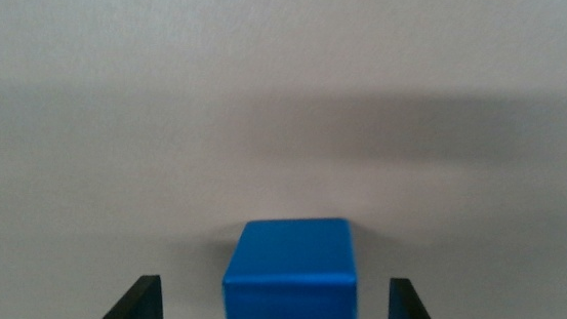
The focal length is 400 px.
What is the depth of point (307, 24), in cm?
16.5
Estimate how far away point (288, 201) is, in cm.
18.4
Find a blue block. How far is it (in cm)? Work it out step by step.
Pixel: (290, 273)
Edge pixels: (225, 303), (356, 300)
Apparent size = √((356 - 225)² + (303 - 300)²) = 131 px
Real size ≈ 4.7 cm
Distance = focal length · real size / apparent size = 400 · 4.7 / 131 = 14.4 cm
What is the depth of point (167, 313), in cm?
20.0
